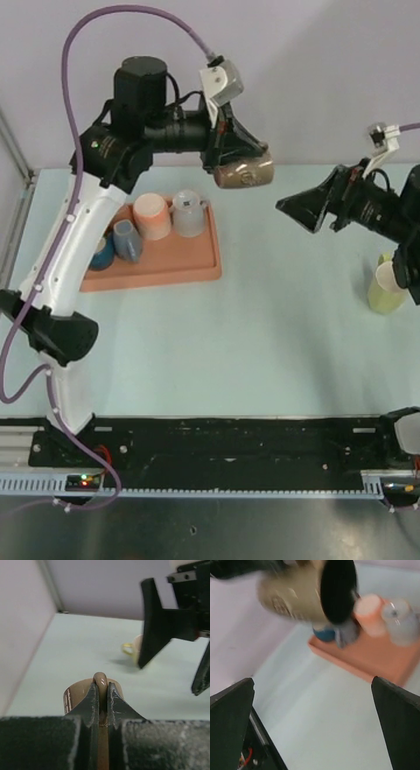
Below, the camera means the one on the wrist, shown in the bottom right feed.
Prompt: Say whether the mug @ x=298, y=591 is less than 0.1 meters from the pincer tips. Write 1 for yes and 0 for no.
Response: 1

